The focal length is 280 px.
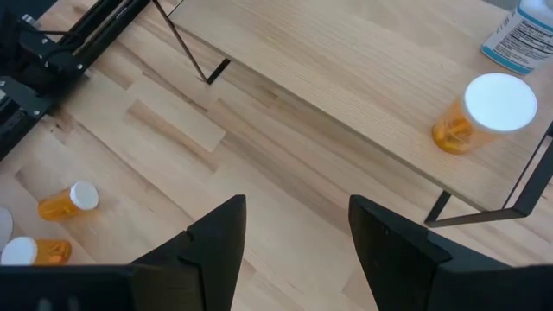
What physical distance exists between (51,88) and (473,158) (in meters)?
0.63

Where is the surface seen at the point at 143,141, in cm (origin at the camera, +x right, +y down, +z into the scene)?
(-21.7, -2.7, 46.5)

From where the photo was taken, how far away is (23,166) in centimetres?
47.9

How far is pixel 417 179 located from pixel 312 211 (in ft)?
0.51

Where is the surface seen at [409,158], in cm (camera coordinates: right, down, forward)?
(12.5, 0.1, 25.8)

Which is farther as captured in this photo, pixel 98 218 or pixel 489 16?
pixel 98 218

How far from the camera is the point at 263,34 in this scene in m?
0.32

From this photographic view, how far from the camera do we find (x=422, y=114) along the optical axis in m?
0.27

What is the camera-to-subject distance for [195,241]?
67 millimetres

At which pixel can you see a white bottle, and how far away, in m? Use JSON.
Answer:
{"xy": [527, 34], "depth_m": 0.234}

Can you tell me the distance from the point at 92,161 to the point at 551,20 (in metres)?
0.58

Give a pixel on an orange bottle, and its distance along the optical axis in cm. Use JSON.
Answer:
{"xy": [488, 112], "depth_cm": 19.3}

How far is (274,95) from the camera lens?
45.9cm

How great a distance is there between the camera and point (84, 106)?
499mm

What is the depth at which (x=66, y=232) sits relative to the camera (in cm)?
43.5

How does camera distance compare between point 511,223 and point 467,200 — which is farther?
point 511,223

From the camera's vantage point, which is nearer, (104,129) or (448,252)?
(448,252)

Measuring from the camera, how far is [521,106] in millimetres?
192

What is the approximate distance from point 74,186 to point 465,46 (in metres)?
0.53
